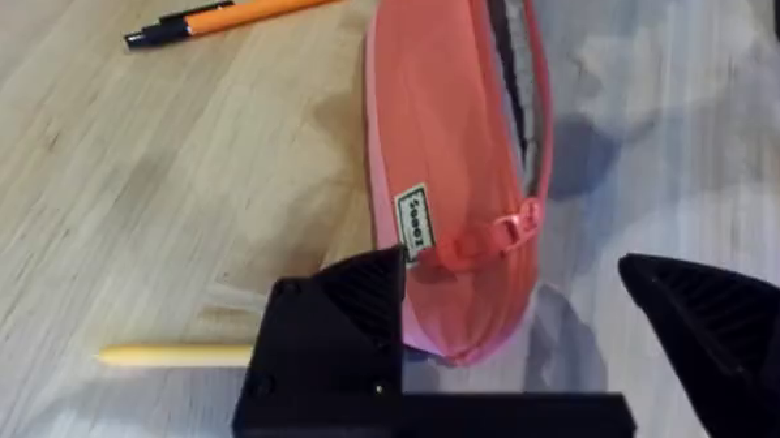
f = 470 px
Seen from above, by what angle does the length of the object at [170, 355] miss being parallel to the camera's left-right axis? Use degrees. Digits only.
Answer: 0
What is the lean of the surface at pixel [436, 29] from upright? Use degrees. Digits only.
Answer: 23
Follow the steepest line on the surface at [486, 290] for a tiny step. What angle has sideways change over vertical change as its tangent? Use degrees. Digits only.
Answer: 23
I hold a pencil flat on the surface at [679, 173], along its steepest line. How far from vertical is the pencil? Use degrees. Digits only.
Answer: 90
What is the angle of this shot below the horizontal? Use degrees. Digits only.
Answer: 65
